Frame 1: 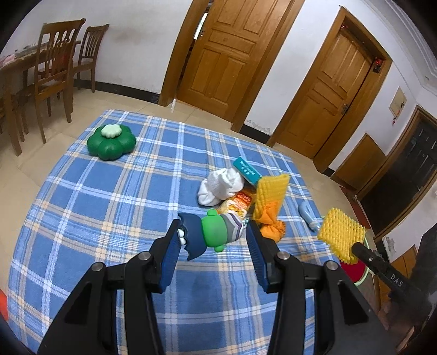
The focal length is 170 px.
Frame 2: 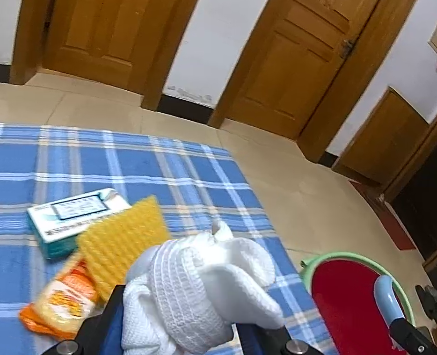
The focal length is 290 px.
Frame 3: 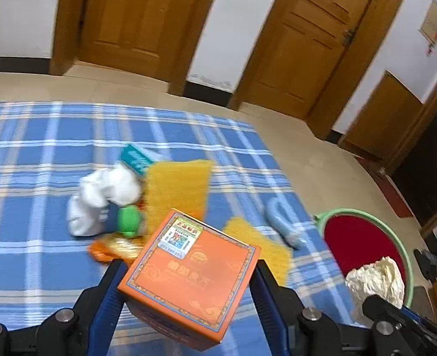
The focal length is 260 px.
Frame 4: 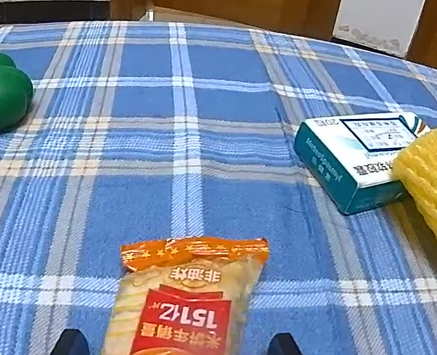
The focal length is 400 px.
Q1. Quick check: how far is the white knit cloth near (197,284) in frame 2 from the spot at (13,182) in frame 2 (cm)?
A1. 25.9

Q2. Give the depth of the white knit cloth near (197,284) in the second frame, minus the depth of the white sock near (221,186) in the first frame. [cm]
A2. -15.3

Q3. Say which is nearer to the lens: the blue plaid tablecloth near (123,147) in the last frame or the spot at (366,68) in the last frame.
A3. blue plaid tablecloth near (123,147) in the last frame

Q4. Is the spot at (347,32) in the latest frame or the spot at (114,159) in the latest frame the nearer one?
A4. spot at (114,159) in the latest frame

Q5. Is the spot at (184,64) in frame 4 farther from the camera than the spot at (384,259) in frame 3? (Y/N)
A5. Y.

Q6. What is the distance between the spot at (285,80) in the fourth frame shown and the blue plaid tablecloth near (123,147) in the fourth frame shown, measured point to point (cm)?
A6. 13.3

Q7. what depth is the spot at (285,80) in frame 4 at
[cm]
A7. 27.1

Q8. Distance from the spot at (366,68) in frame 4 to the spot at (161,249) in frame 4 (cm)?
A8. 26.1

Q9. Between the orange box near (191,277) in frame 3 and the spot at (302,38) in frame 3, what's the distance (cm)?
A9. 221.4

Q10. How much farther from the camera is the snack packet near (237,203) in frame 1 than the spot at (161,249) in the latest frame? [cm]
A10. 11.6

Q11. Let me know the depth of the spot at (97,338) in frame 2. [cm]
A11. 7.0

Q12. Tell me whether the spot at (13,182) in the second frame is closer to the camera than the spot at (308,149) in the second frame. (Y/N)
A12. Y.

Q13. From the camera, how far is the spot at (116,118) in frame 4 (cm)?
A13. 21.2

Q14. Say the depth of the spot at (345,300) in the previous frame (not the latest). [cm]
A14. 26.4

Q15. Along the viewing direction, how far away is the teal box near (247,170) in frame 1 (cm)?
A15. 25.6

